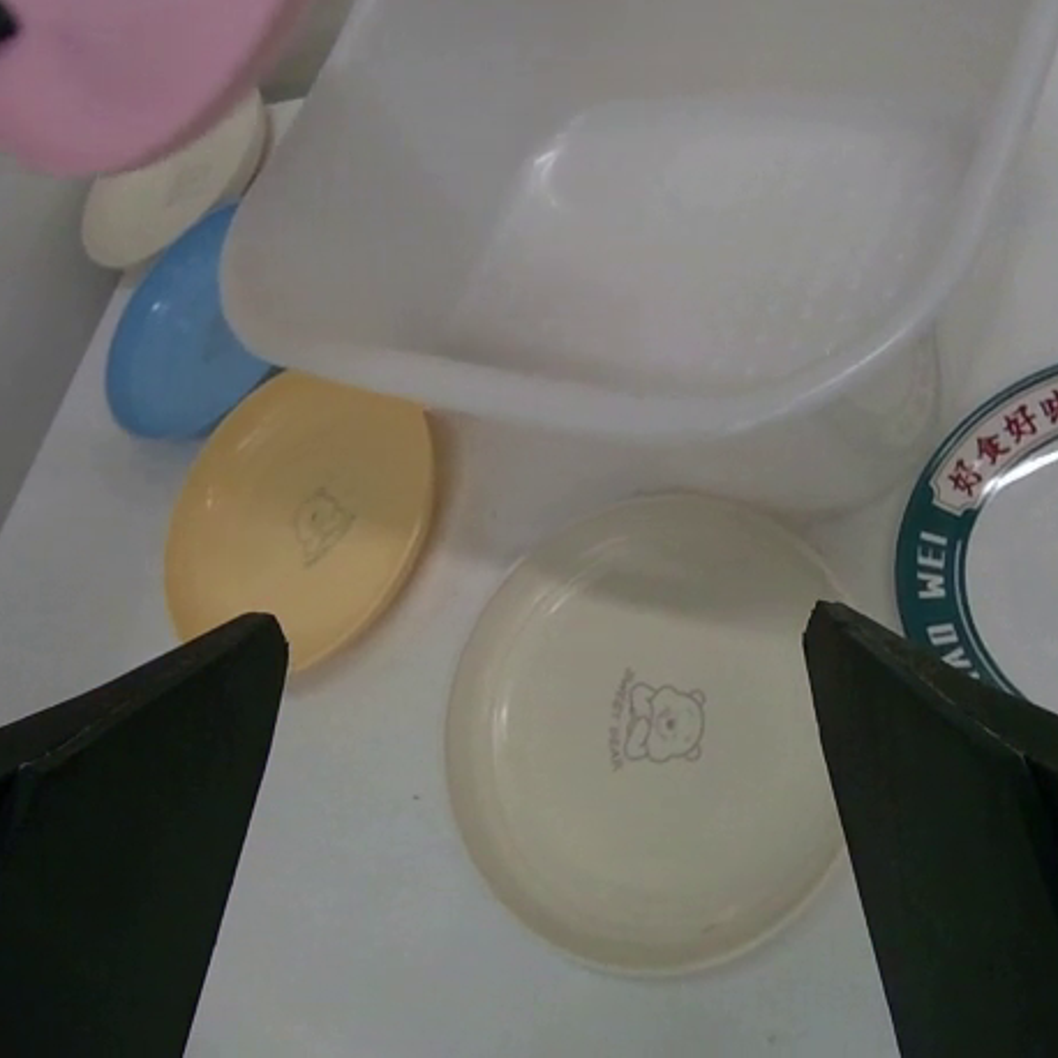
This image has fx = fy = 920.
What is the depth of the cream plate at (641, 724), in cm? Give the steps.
True span ≈ 20.3 cm
Edges: (633, 502), (650, 971)
Apparent span = sqrt((650 - 633)^2 + (971 - 502)^2) = 469 px
Distance = focal length * true span / apparent span = 920 * 20.3 / 469 = 39.8 cm
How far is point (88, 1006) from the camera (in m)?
0.090
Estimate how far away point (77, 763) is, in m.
0.088
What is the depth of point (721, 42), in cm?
48.4
